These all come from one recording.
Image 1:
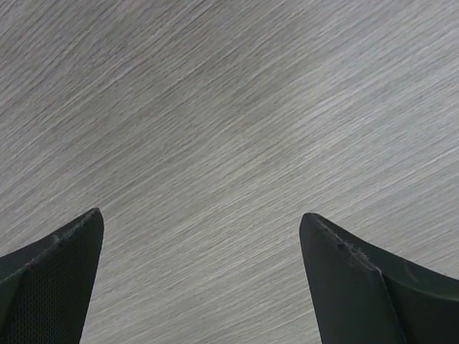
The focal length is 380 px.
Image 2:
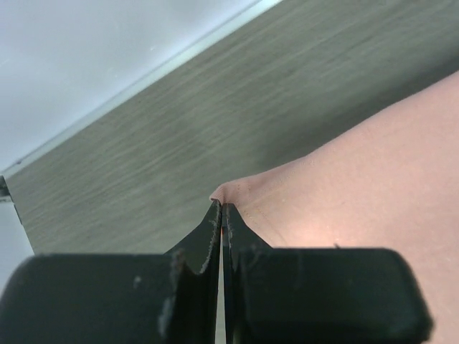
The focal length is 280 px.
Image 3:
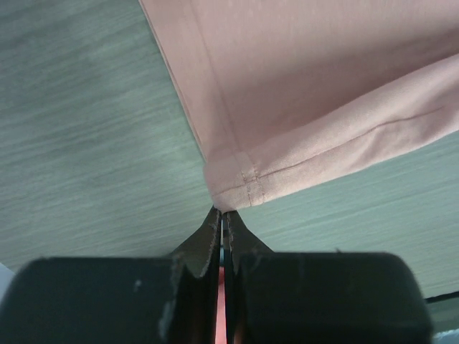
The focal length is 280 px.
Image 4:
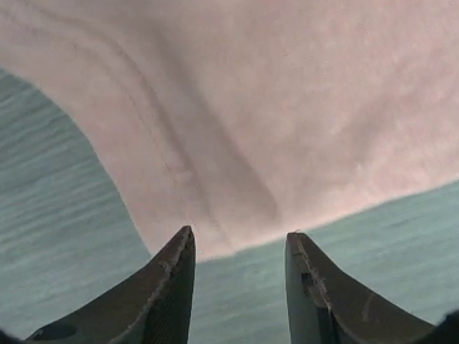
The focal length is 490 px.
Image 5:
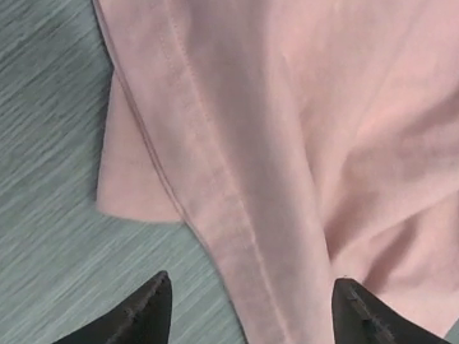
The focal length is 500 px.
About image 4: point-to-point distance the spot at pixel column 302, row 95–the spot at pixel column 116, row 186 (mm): 73
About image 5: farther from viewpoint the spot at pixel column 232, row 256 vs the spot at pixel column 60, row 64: spot at pixel column 232, row 256
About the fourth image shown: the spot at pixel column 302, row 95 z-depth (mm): 147
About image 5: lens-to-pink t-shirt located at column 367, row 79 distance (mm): 202
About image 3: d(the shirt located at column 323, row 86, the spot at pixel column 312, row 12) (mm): 49
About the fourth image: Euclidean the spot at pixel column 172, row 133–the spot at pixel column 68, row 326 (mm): 88
